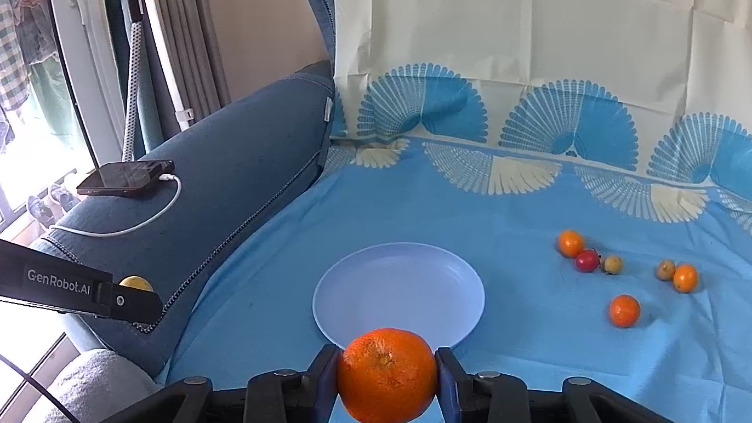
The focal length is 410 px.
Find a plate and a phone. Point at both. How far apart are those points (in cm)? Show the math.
Plate: pixel (421, 289), depth ~ 49.5 cm
Phone: pixel (119, 177), depth ~ 45.8 cm
Difference across the image ~ 42.6 cm
Depth difference = 49.5 - 45.8 = 3.7 cm
Distance = sqrt(difference across the image**2 + depth difference**2) = sqrt(42.6**2 + 3.7**2) = 42.8 cm
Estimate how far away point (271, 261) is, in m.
0.57
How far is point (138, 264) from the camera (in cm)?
41.2
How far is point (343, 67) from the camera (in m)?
0.76
